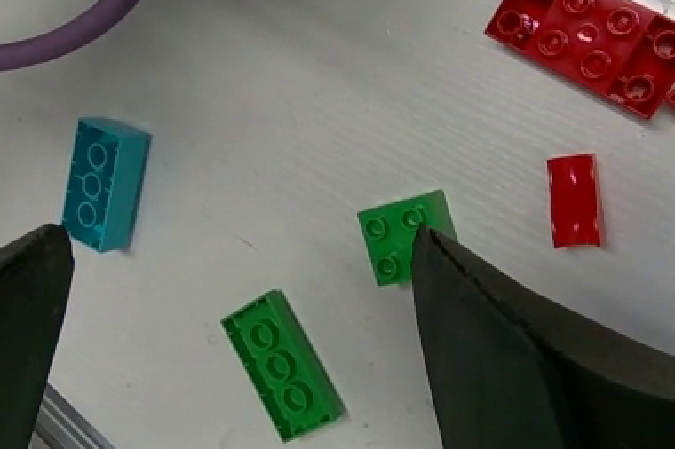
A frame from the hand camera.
Hooking the red plate seen at (595, 34) and towing it rightward across the picture would take it which way, away from the centre or toward the centre?

Away from the centre.

If only the gripper can be moved, which way, left or right, should it go in the camera image to line up with the cyan lego seen at (105, 183)?

Left.

If the gripper's shell got scuffed by the cyan lego seen at (105, 183), which side, right or left in the camera's view, would the scuff most likely be on?

Left.

